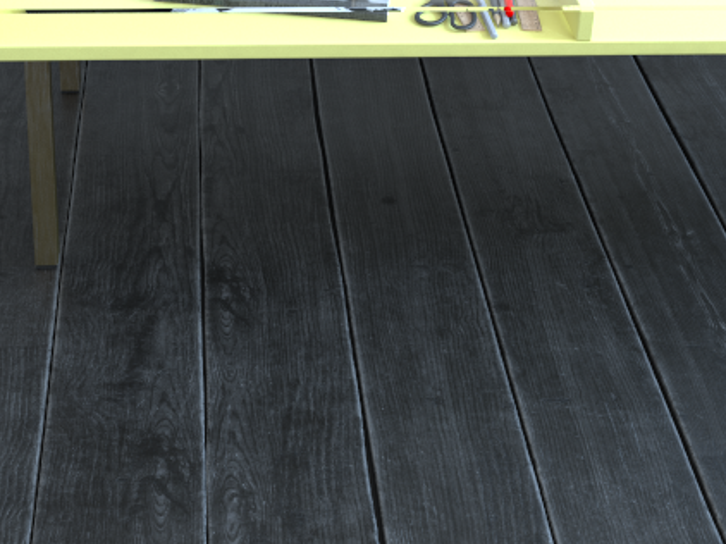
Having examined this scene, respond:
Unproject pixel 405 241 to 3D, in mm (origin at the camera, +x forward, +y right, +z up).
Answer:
(1999, 55, 40)

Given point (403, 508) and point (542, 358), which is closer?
point (403, 508)

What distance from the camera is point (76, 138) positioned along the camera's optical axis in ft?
7.10

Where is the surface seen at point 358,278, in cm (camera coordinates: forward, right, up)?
(193, -1, -1)

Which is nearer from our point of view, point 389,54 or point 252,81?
point 389,54

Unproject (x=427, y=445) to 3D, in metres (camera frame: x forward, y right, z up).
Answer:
(1.71, 0.07, -0.18)

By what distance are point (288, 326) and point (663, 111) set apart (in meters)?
0.77

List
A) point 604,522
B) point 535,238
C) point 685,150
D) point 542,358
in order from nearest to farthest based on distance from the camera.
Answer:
point 604,522
point 542,358
point 535,238
point 685,150

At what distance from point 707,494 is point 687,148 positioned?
2.24 ft

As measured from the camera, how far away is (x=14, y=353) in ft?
5.88

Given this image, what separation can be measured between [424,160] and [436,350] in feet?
1.32

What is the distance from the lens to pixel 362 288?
1.92m

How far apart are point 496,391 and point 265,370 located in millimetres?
263

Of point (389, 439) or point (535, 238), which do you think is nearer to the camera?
point (389, 439)

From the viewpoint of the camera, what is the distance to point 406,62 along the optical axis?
238 centimetres

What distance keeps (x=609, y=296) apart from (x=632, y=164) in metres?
0.31

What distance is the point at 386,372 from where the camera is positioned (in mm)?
1799

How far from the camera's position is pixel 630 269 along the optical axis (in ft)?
6.49

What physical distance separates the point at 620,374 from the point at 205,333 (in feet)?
1.60

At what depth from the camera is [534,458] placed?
67.1 inches

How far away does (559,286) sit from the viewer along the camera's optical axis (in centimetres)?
194

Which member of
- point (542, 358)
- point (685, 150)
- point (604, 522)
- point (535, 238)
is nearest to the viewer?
point (604, 522)

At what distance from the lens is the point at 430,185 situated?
82.9 inches
